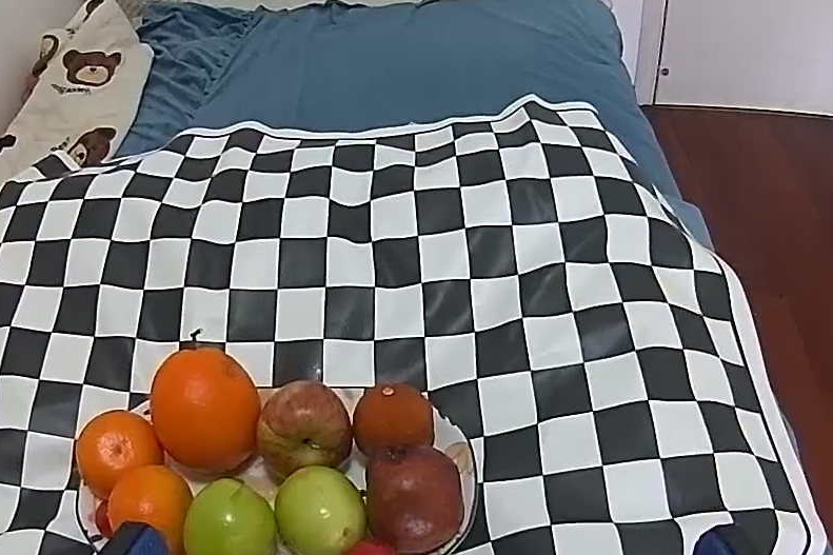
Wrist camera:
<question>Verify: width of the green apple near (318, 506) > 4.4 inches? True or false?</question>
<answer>False</answer>
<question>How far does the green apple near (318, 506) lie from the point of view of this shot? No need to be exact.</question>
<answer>Depth: 15 inches.</answer>
